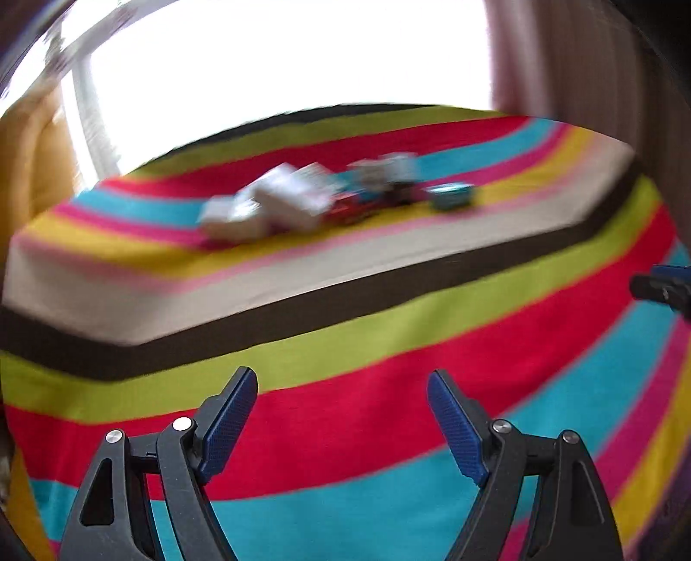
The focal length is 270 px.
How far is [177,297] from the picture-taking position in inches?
9.96

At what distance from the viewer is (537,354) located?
145mm

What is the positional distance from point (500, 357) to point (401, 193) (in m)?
0.245

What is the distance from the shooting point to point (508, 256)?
23.0 cm

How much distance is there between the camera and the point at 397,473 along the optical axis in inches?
4.47

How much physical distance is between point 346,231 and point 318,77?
320mm

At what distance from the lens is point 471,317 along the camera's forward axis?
0.182m

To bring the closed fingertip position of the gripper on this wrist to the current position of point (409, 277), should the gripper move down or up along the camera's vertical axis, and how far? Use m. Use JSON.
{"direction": "up", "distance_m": 0.048}

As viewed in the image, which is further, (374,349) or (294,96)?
(294,96)

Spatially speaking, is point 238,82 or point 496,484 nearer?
point 496,484

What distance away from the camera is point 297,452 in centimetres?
12.8

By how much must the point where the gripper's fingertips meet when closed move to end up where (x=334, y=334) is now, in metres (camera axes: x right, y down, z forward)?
(-0.005, -0.005, 0.061)

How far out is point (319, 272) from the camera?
9.83 inches

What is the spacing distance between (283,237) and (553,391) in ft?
1.012

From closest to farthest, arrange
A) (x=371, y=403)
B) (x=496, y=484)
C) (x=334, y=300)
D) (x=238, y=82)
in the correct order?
(x=496, y=484) → (x=371, y=403) → (x=334, y=300) → (x=238, y=82)

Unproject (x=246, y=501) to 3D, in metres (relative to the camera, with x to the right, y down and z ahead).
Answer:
(-0.053, 0.115, 0.107)

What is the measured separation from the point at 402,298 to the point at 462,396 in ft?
0.414

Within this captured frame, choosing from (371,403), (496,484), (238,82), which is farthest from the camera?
(238,82)

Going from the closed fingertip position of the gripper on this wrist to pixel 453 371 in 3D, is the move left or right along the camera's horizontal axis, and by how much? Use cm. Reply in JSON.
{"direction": "right", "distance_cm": 7.0}

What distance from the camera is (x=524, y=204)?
30.3cm

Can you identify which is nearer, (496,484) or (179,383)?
(496,484)

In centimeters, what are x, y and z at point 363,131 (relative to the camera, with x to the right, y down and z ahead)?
(3.7, -27.3, 39.1)

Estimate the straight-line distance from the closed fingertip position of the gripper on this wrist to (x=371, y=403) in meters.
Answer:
0.038

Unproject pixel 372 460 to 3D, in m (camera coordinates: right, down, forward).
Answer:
(0.016, 0.089, 0.121)

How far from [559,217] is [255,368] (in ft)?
1.362

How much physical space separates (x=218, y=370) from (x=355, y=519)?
139 millimetres

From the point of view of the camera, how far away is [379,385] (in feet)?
0.508
